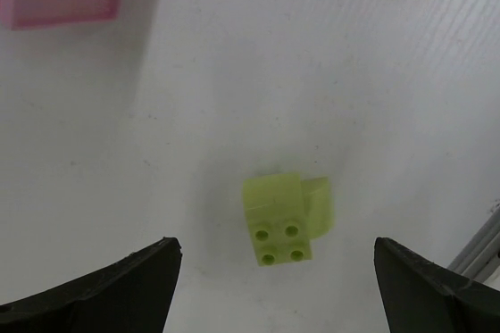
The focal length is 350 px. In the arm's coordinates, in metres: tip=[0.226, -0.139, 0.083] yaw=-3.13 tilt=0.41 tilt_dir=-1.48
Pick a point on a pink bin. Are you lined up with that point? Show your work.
Pink bin: pixel (27, 8)
Spot straight below the gripper: (279, 207)
Offset right in the image ≈ -0.077 m
Offset up in the image ≈ 0.090 m
Image right, in the arm's axes = (cos(yaw), sin(yaw)) = (cos(-3.13), sin(-3.13)) = (-1.000, -0.012)
Image up, in the arm's axes = (-sin(yaw), cos(yaw)) = (0.012, -1.000)
Move = offset right * image right + offset up * image up = -0.077 * (-1.000, -0.012) + 0.090 * (0.012, -1.000) = (0.078, -0.089) m
Target = tip + move = (0.226, -0.139) + (0.078, -0.089) = (0.304, -0.228) m
Distance to move = sqrt(0.078^2 + (-0.089)^2) = 0.118 m
Lined up (within 0.02 m)? 0.118 >= 0.02, so no
